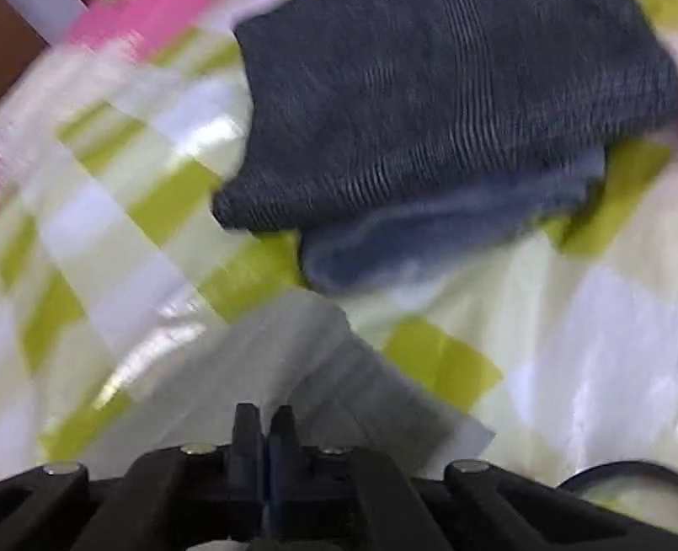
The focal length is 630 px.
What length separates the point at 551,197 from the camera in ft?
0.708

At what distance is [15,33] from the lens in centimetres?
191.3

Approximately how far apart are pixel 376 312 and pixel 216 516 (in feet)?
0.493

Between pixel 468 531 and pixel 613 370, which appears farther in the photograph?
pixel 613 370

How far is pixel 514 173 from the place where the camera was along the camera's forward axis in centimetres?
21.5

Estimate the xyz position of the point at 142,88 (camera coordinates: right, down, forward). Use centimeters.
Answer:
(-15.9, -15.5, 48.4)

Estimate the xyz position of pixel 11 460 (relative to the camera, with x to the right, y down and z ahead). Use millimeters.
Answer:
(-169, 98, 286)

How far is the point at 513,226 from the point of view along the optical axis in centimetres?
22.1

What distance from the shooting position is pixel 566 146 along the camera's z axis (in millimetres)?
195

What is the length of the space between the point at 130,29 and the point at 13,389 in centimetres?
52.3

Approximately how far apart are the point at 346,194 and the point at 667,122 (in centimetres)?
12.1

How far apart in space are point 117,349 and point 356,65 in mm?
175

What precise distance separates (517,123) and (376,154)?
5.1 centimetres

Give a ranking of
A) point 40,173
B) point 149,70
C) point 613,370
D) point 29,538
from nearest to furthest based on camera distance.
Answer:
point 29,538 < point 613,370 < point 40,173 < point 149,70

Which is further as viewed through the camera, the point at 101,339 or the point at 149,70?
the point at 149,70

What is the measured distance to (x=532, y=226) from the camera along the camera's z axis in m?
0.219

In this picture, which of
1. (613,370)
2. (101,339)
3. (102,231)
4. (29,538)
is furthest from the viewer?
(102,231)

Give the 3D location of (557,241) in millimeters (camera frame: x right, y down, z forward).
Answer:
(77, -12, 210)

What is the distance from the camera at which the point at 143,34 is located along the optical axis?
2.084 feet

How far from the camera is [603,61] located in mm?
194

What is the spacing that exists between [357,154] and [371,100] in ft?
0.111

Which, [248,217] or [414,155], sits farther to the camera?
[248,217]

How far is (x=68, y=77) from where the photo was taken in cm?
70.2
